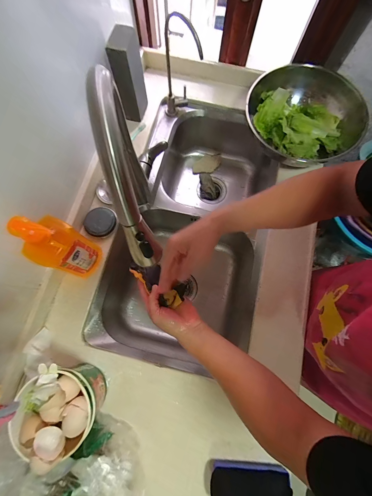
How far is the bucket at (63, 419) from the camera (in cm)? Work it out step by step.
Opposite edges: (99, 369), (30, 469)
True size ≈ 22.4 cm
Apparent size = √((99 - 30)² + (469 - 369)²) = 121 px
Focal length ≈ 230 px
Distance from the camera = focal length × true size / apparent size = 230 × 22.4 / 121 = 42.6 cm
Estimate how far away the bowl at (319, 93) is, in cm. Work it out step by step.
Opposite edges: (245, 115), (369, 116)
True size ≈ 34.9 cm
Apparent size = √((369 - 245)² + (116 - 115)²) = 124 px
Distance from the camera = focal length × true size / apparent size = 230 × 34.9 / 124 = 64.7 cm
